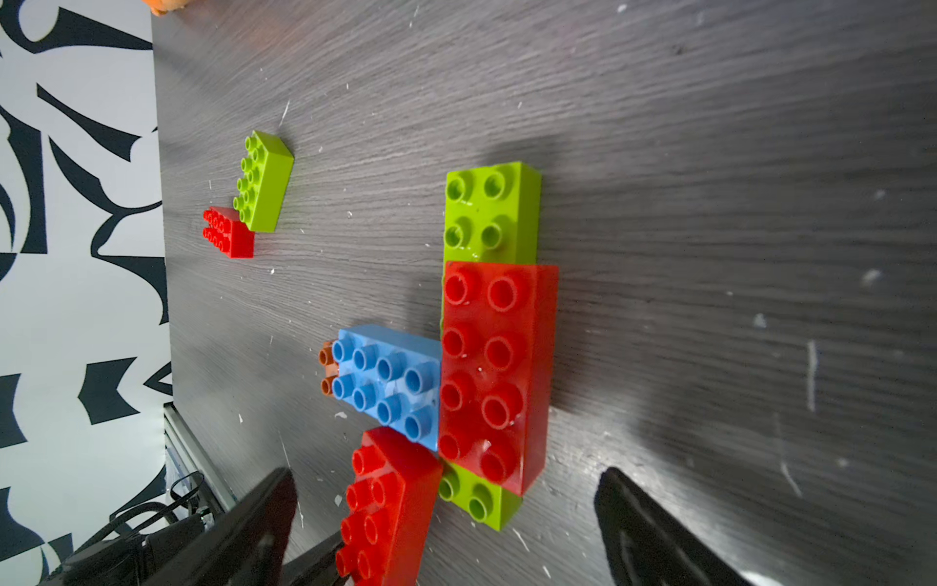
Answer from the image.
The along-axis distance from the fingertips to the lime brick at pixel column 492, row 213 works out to 1.9in.
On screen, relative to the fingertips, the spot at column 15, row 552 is lower.
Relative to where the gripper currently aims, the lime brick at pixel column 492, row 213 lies 0.5in right and 2.4in up.
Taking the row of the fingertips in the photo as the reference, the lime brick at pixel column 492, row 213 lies above it.
